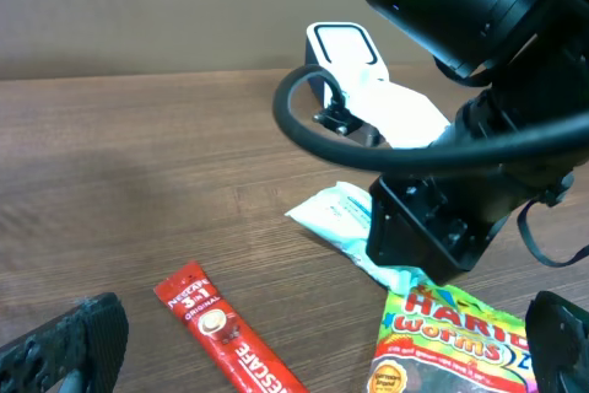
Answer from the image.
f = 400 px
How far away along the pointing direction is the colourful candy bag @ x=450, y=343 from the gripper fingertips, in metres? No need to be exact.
0.10 m
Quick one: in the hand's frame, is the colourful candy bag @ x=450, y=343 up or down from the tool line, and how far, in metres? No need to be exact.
down 0.13 m
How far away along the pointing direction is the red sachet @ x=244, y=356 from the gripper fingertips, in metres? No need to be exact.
0.10 m
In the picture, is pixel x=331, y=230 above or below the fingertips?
above
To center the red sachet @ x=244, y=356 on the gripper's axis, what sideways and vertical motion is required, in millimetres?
left 52 mm / down 135 mm
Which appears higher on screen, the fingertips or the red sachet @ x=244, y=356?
the fingertips
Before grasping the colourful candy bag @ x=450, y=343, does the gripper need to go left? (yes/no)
no
